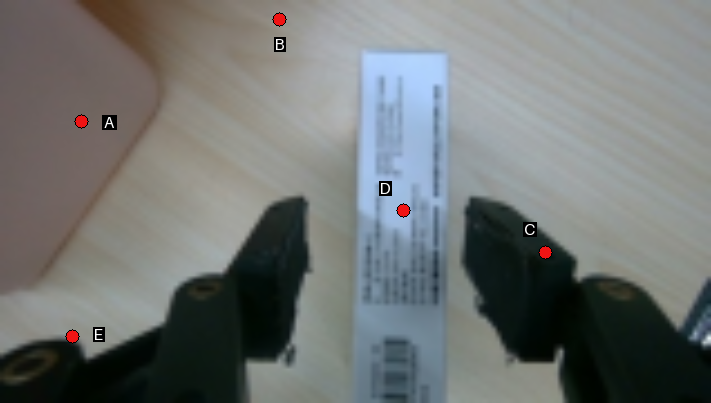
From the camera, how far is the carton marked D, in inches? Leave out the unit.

4.4

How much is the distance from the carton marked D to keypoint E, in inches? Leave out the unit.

8.1

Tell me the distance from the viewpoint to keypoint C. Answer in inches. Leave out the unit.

2.9

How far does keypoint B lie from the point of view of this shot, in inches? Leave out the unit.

8.4

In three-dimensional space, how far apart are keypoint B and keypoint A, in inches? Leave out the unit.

4.7

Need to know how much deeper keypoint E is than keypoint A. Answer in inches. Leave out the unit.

1.6

